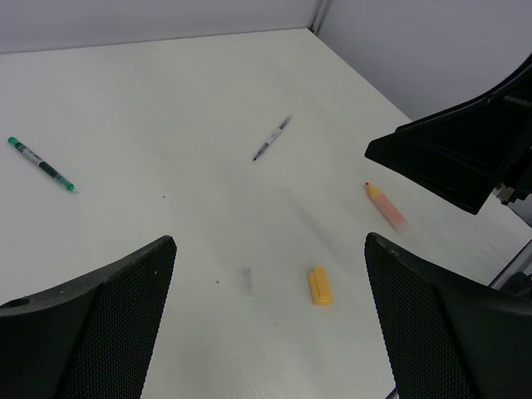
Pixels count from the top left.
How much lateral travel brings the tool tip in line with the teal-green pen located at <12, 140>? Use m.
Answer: left: 0.330 metres
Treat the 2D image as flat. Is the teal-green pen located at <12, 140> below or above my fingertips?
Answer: above
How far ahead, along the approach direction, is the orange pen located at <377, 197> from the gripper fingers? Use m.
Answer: 0.264 metres
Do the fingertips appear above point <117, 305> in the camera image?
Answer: yes
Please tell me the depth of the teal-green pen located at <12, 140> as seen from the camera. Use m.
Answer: 0.414 metres
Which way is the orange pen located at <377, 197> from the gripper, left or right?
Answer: right
